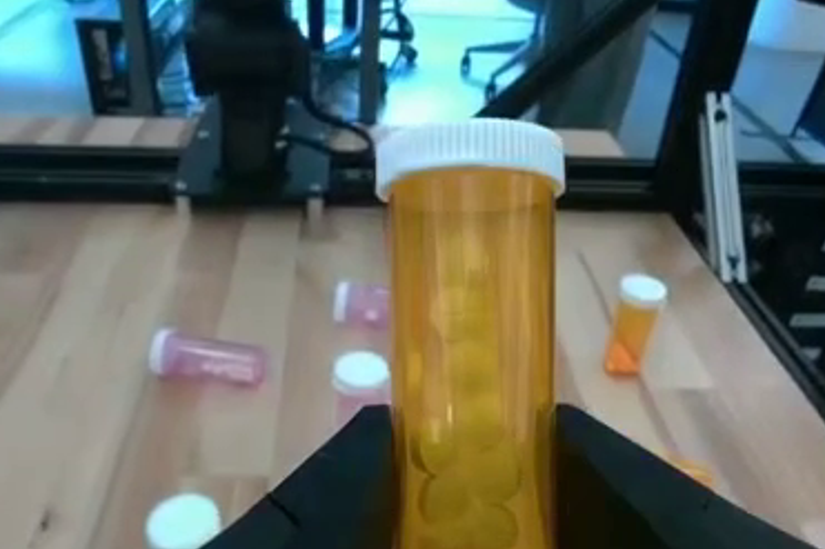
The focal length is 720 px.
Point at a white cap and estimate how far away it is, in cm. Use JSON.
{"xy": [483, 143], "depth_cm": 9.3}
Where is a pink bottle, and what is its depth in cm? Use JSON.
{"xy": [185, 356], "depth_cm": 41.7}
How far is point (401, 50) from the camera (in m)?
3.547
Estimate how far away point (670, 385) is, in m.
0.442
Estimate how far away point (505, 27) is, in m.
3.703
